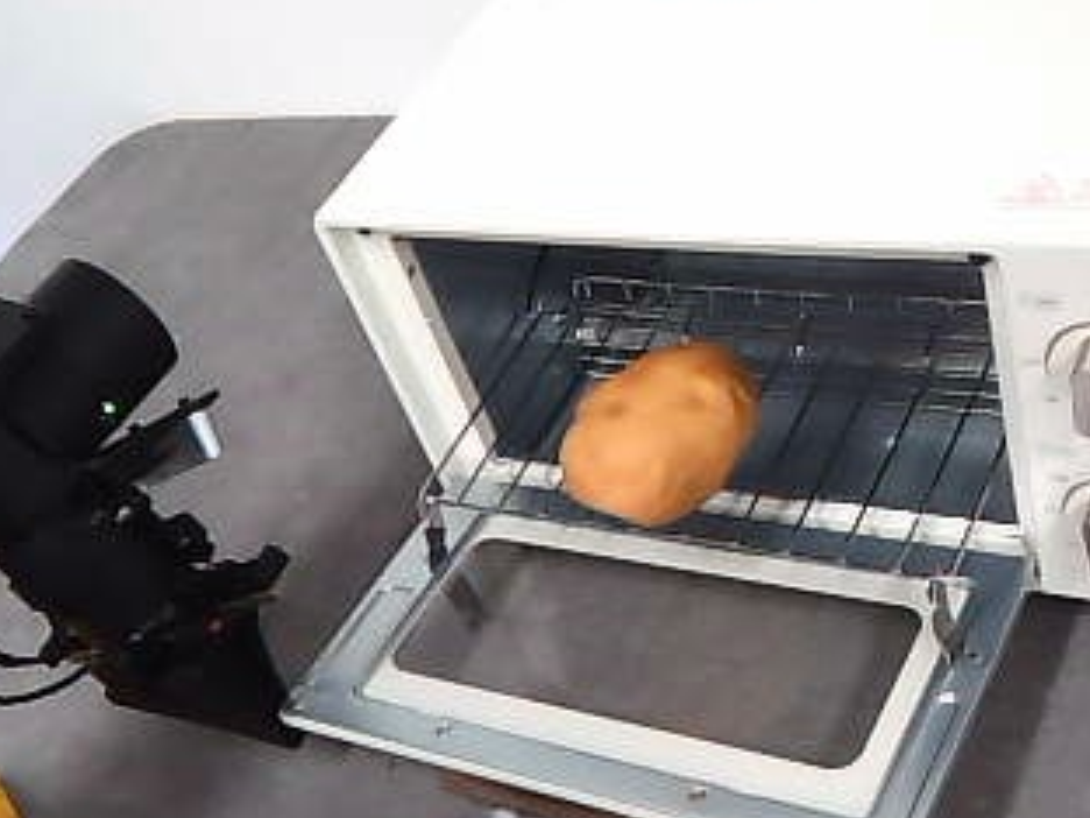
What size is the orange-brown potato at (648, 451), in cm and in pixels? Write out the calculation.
Physical size ~ 7.9 cm
Endpoints: (617, 515), (703, 343)
Apparent size = sqrt((703 - 617)**2 + (515 - 343)**2) = 192 px
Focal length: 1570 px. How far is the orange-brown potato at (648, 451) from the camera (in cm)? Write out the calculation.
Distance = focal length * physical size / apparent size = 1570 * 7.9 / 192 = 64.6 cm
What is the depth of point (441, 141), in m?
0.683
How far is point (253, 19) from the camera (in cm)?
112.3
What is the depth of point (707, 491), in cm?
63.9
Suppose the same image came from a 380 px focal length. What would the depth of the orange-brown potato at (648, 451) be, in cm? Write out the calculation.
Distance = focal length * physical size / apparent size = 380 * 7.9 / 192 = 15.6 cm
